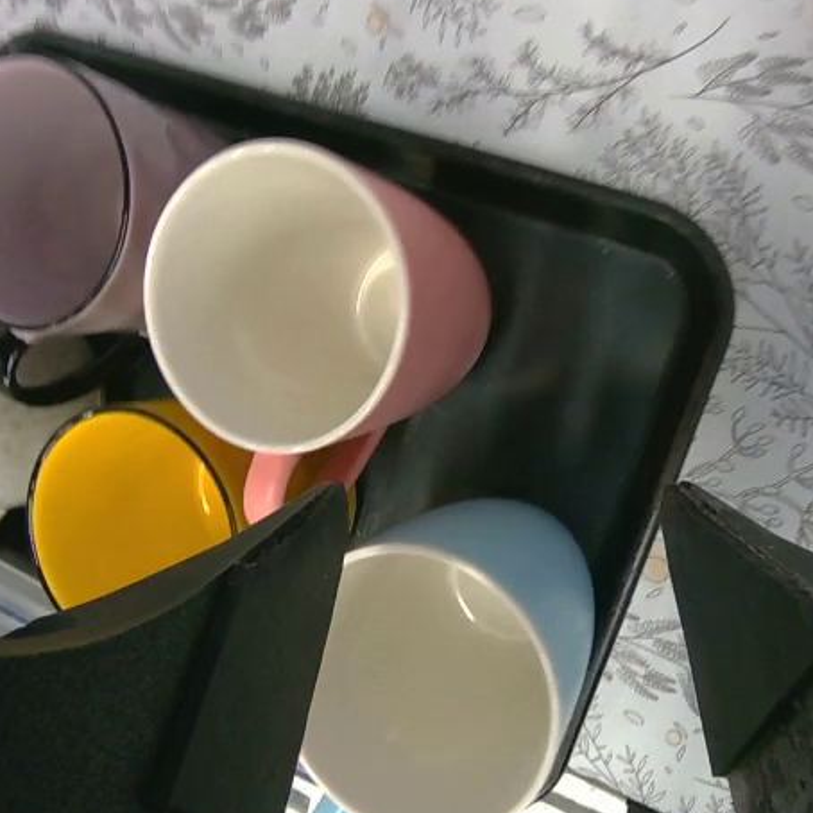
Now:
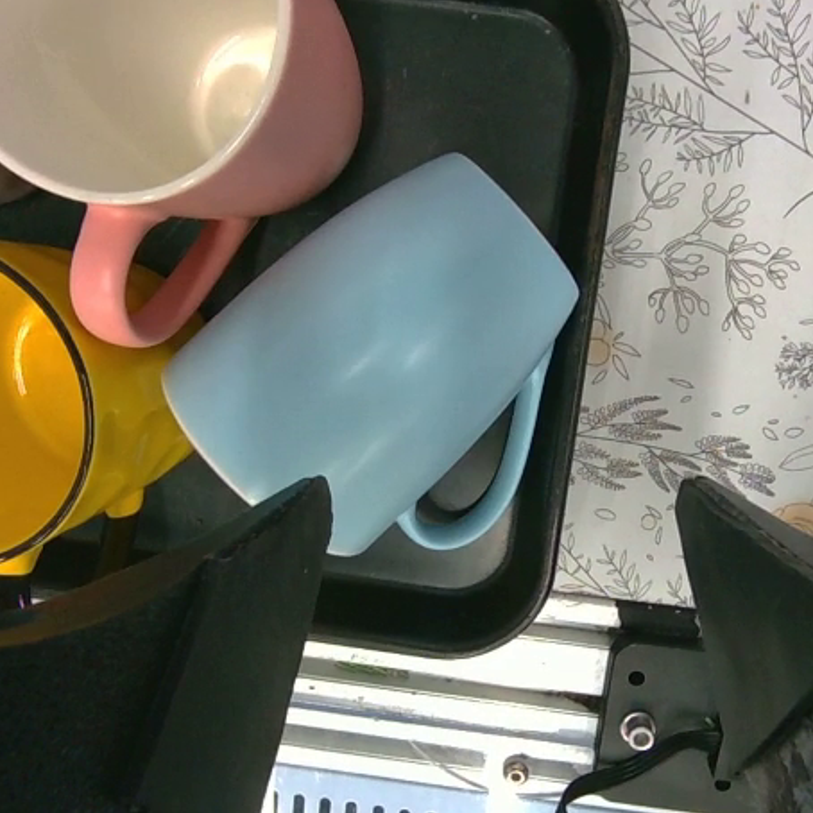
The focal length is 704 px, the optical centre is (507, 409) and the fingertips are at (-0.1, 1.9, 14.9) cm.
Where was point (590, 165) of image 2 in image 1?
[682, 400]
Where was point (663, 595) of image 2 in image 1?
[674, 809]
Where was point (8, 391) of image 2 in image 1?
[196, 509]
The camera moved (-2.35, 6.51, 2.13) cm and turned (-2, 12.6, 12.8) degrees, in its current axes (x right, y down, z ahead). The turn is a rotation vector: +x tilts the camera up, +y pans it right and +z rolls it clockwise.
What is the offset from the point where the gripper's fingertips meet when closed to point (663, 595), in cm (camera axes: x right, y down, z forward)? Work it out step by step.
Same point in image 1: (674, 809)
Lens distortion: small
Without the rotation = (674, 809) rotated by (2, -12.6, -12.8) degrees = (592, 735)
Disparity in y = 735 − 595 = 140 px
Pixels from centre = 735 − 409 = 326 px
Depth = (focal length × move down − pixels from centre × move ahead) / disparity = (704 × 6.51 − 326 × 2.13) / 140 = (4583.04 − 694.38) / 140 = 3888.66 / 140 = 27.8 cm
Right of the camera = (x − centre x) × depth / focal length = (663 − 507) × 27.8 / 704 = 6.2 cm
Down from the camera = (y − centre y) × depth / focal length = (595 − 409) × 27.8 / 704 = 7.3 cm
Offset = (right, down, depth) − fingertips = (6.2, 7.3, 27.8) − (-0.1, 1.9, 14.9) = (6.3, 5.4, 12.9) cm
Between the fingers? no
